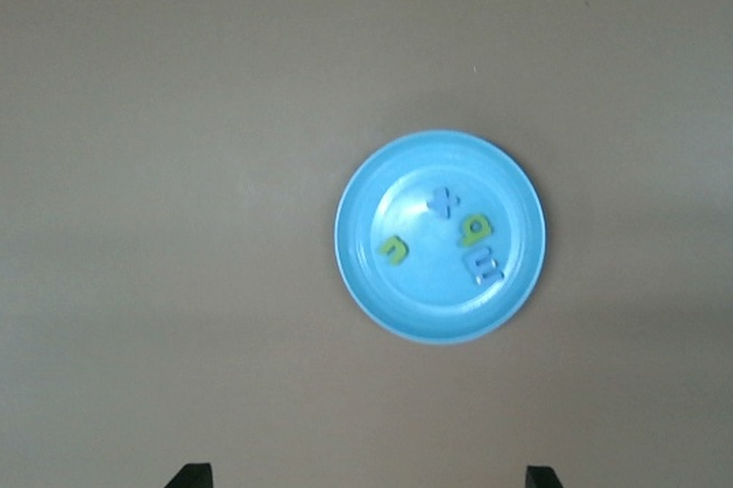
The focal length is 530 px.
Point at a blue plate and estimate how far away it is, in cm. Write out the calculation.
Position in the image: (412, 297)
Edge pixels: (365, 162), (515, 312)
Size in pixels = sqrt((515 - 365)**2 + (312 - 162)**2) = 212 px
Actual size ~ 20.1 cm
Distance from the camera = focal length * actual size / size in pixels = 530 * 20.1 / 212 = 50.2 cm
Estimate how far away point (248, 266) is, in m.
0.564
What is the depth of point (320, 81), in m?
0.516
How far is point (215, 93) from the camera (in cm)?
53.7
